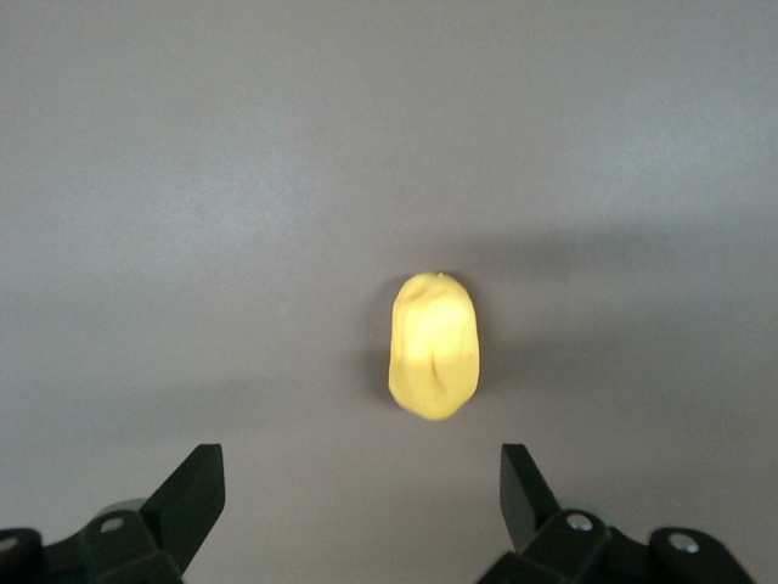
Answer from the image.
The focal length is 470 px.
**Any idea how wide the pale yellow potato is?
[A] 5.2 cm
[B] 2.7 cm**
[A]

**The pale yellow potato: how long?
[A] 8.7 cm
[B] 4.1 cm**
[A]

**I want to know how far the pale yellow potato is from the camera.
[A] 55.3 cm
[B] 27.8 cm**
[B]

